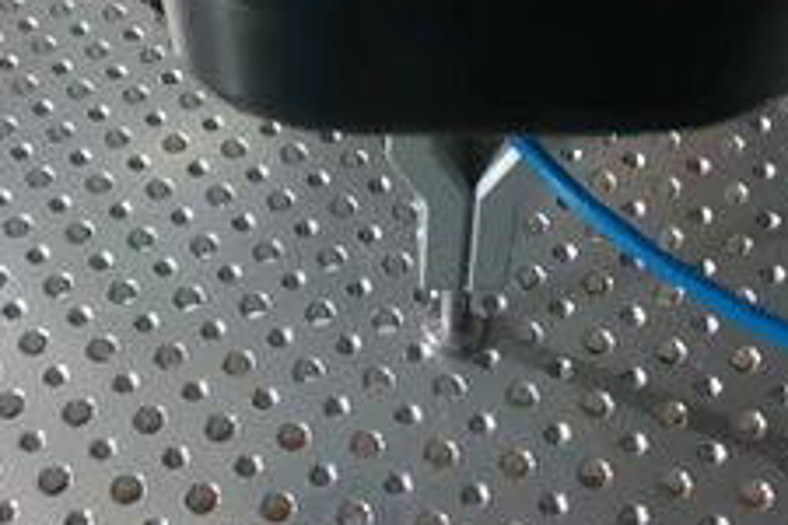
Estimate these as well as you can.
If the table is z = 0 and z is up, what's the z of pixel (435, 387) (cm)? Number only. 0.0
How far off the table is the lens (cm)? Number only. 26.4
